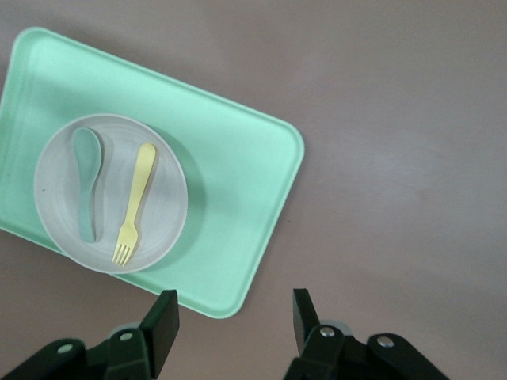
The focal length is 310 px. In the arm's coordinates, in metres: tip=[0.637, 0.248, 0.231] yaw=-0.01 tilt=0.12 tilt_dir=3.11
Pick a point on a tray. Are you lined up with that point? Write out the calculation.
Tray: pixel (240, 154)
Where the gripper would land: (266, 218)
Offset right in the image: about -0.031 m
Offset up in the image: about 0.080 m
Image right, in the arm's axes = (cos(yaw), sin(yaw)) = (cos(-0.01), sin(-0.01)) = (1.000, -0.010)
Image up, in the arm's axes = (-sin(yaw), cos(yaw)) = (0.010, 1.000)
Move = offset right * image right + offset up * image up = -0.031 * (1.000, -0.010) + 0.080 * (0.010, 1.000) = (-0.030, 0.080) m
New position = tip + move = (0.637, 0.248) + (-0.030, 0.080) = (0.607, 0.328) m
Distance to move = sqrt((-0.030)^2 + 0.080^2) = 0.085 m
Lined up (within 0.02 m)? 0.085 >= 0.02, so no
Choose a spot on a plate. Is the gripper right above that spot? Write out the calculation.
Plate: pixel (161, 221)
Where the gripper would land: (266, 218)
Offset right in the image: about -0.136 m
Offset up in the image: about -0.004 m
Image right, in the arm's axes = (cos(yaw), sin(yaw)) = (cos(-0.01), sin(-0.01)) = (1.000, -0.010)
Image up, in the arm's axes = (-sin(yaw), cos(yaw)) = (0.010, 1.000)
Move = offset right * image right + offset up * image up = -0.136 * (1.000, -0.010) + (-0.004) * (0.010, 1.000) = (-0.136, -0.003) m
New position = tip + move = (0.637, 0.248) + (-0.136, -0.003) = (0.501, 0.245) m
Distance to move = sqrt((-0.136)^2 + (-0.003)^2) = 0.136 m
Lined up (within 0.02 m)? 0.136 >= 0.02, so no
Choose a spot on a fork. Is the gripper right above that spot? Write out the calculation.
Fork: pixel (129, 235)
Where the gripper would land: (266, 218)
Offset right in the image: about -0.179 m
Offset up in the image: about -0.023 m
Image right, in the arm's axes = (cos(yaw), sin(yaw)) = (cos(-0.01), sin(-0.01)) = (1.000, -0.010)
Image up, in the arm's axes = (-sin(yaw), cos(yaw)) = (0.010, 1.000)
Move = offset right * image right + offset up * image up = -0.179 * (1.000, -0.010) + (-0.023) * (0.010, 1.000) = (-0.179, -0.021) m
New position = tip + move = (0.637, 0.248) + (-0.179, -0.021) = (0.458, 0.227) m
Distance to move = sqrt((-0.179)^2 + (-0.021)^2) = 0.180 m
Lined up (within 0.02 m)? 0.180 >= 0.02, so no
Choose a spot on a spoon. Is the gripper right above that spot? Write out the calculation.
Spoon: pixel (87, 148)
Where the gripper would land: (266, 218)
Offset right in the image: about -0.218 m
Offset up in the image: about 0.090 m
Image right, in the arm's axes = (cos(yaw), sin(yaw)) = (cos(-0.01), sin(-0.01)) = (1.000, -0.010)
Image up, in the arm's axes = (-sin(yaw), cos(yaw)) = (0.010, 1.000)
Move = offset right * image right + offset up * image up = -0.218 * (1.000, -0.010) + 0.090 * (0.010, 1.000) = (-0.217, 0.092) m
New position = tip + move = (0.637, 0.248) + (-0.217, 0.092) = (0.420, 0.340) m
Distance to move = sqrt((-0.217)^2 + 0.092^2) = 0.236 m
Lined up (within 0.02 m)? 0.236 >= 0.02, so no
